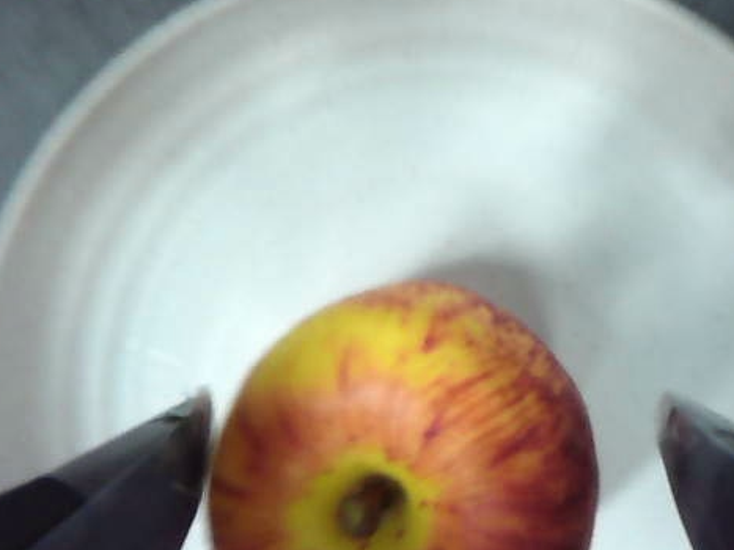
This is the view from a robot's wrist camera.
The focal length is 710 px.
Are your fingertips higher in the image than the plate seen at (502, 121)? no
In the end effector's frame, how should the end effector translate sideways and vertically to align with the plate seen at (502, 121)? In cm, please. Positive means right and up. (1.5, 4.5)
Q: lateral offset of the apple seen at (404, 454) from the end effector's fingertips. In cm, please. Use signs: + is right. -0.5
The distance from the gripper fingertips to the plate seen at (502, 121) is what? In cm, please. 7.7
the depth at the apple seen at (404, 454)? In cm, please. 10.5
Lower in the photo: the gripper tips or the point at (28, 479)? the point at (28, 479)
